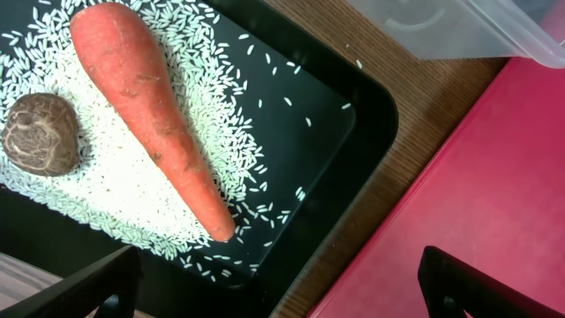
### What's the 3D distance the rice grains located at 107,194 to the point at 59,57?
8.8 cm

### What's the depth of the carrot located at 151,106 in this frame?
15.0 cm

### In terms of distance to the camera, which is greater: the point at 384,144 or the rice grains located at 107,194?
The rice grains located at 107,194

